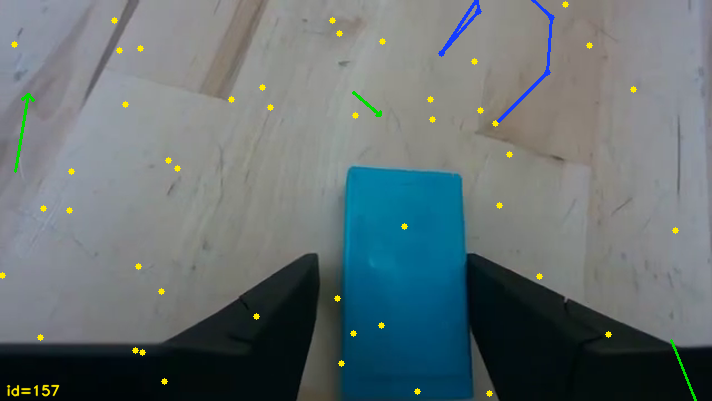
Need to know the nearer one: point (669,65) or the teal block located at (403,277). The teal block located at (403,277)
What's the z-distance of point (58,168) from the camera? 107 mm
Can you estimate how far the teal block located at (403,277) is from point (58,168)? 107 mm
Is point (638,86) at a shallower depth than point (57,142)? No
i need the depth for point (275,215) 110 mm
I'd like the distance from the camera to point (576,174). 125 mm
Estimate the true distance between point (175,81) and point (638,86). 170 mm
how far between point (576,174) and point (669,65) 68 mm
